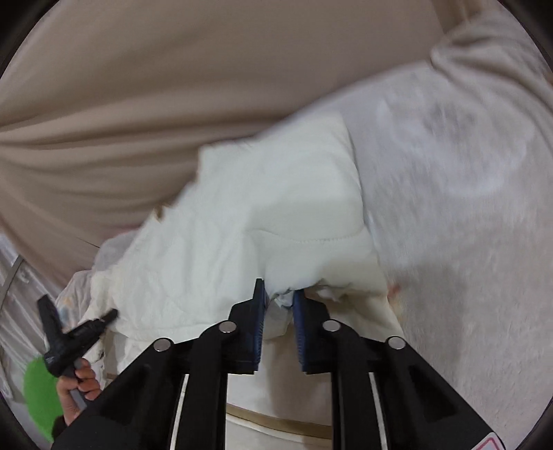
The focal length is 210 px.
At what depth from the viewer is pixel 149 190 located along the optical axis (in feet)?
1.182

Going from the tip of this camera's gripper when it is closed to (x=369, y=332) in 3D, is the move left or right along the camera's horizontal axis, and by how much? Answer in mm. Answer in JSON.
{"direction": "right", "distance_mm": 57}

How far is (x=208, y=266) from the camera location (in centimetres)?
21.4

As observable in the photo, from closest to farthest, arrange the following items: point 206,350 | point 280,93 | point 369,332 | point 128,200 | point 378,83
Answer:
point 206,350 < point 369,332 < point 378,83 < point 280,93 < point 128,200

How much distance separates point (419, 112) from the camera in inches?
6.48

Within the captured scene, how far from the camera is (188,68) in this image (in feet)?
0.667

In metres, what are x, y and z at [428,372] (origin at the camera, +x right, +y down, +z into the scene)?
(0.051, 0.047, 0.047)

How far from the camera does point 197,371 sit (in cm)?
5.5

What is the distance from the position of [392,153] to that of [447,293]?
0.130 metres

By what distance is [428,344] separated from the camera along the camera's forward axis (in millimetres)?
93

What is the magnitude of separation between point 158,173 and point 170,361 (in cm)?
36.3

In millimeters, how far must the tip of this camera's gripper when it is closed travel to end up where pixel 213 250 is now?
114

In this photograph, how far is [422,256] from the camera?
12.1cm

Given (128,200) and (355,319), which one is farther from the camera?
(128,200)

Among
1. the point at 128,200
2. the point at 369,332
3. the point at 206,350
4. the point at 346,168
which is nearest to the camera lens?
the point at 206,350

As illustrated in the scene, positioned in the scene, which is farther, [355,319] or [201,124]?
[201,124]

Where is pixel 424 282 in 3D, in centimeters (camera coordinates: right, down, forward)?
(9.6, 3.2, 11.4)

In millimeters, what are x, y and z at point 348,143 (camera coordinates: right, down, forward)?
(71, -90, 193)

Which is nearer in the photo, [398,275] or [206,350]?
[206,350]

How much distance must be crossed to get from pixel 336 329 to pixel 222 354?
4.5cm

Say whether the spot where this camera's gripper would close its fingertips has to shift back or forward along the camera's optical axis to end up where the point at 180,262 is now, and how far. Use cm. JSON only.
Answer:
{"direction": "forward", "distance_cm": 11.1}

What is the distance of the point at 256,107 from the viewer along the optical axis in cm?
28.1

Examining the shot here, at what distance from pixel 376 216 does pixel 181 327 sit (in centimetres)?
22.0

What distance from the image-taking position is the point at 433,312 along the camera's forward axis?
0.331ft

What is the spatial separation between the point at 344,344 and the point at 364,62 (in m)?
0.357

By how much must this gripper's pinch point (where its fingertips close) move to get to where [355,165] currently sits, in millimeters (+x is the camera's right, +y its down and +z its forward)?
(70, -98, 50)

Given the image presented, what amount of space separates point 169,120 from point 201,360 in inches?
12.83
